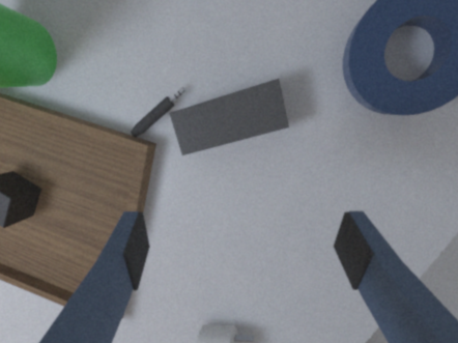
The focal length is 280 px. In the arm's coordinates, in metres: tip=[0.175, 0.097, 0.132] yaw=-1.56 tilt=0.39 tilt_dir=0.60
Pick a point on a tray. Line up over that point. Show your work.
Tray: at (65, 181)
Going straight down, the gripper lands at: (260, 178)
Gap right in the image ≈ -0.170 m
Gap up in the image ≈ -0.012 m
Image right, in the arm's axes = (cos(yaw), sin(yaw)) = (cos(-1.56), sin(-1.56)) = (0.011, -1.000)
Image up, in the arm's axes = (-sin(yaw), cos(yaw)) = (1.000, 0.011)
Move = gap right · image right + gap up · image up = -0.170 · (0.011, -1.000) + (-0.012) · (1.000, 0.011) = (-0.014, 0.170) m
Goal = tip + move = (0.175, 0.097) + (-0.014, 0.170) = (0.161, 0.267) m
Distance to move = √((-0.014)² + 0.170²) = 0.171 m
Lined up before moving (within 0.02 m)? 0.171 ≥ 0.02, so no
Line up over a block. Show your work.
Block: at (230, 118)
Going straight down, the gripper lands at: (260, 178)
Gap right in the image ≈ -0.021 m
Gap up in the image ≈ 0.043 m
Image right, in the arm's axes = (cos(yaw), sin(yaw)) = (cos(-1.56), sin(-1.56)) = (0.011, -1.000)
Image up, in the arm's axes = (-sin(yaw), cos(yaw)) = (1.000, 0.011)
Move = gap right · image right + gap up · image up = -0.021 · (0.011, -1.000) + 0.043 · (1.000, 0.011) = (0.043, 0.021) m
Goal = tip + move = (0.175, 0.097) + (0.043, 0.021) = (0.218, 0.118) m
Distance to move = √(0.043² + 0.021²) = 0.048 m
Lined up before moving (within 0.02 m)? 0.048 ≥ 0.02, so no
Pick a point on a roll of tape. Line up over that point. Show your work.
Roll of tape: at (446, 67)
Going straight down, the gripper lands at: (260, 178)
Gap right in the image ≈ 0.098 m
Gap up in the image ≈ 0.071 m
Image right, in the arm's axes = (cos(yaw), sin(yaw)) = (cos(-1.56), sin(-1.56)) = (0.011, -1.000)
Image up, in the arm's axes = (-sin(yaw), cos(yaw)) = (1.000, 0.011)
Move = gap right · image right + gap up · image up = 0.098 · (0.011, -1.000) + 0.071 · (1.000, 0.011) = (0.072, -0.097) m
Goal = tip + move = (0.175, 0.097) + (0.072, -0.097) = (0.247, 0.000) m
Distance to move = √(0.072² + (-0.097)²) = 0.121 m
Lined up before moving (within 0.02 m)? 0.121 ≥ 0.02, so no
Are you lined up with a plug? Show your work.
Plug: at (155, 114)
Going straight down, the gripper lands at: (260, 178)
Gap right in the image ≈ -0.079 m
Gap up in the image ≈ 0.046 m
Image right, in the arm's axes = (cos(yaw), sin(yaw)) = (cos(-1.56), sin(-1.56)) = (0.011, -1.000)
Image up, in the arm's axes = (-sin(yaw), cos(yaw)) = (1.000, 0.011)
Move = gap right · image right + gap up · image up = -0.079 · (0.011, -1.000) + 0.046 · (1.000, 0.011) = (0.045, 0.080) m
Goal = tip + move = (0.175, 0.097) + (0.045, 0.080) = (0.220, 0.177) m
Distance to move = √(0.045² + 0.080²) = 0.092 m
Lined up (within 0.02 m)? 0.092 ≥ 0.02, so no
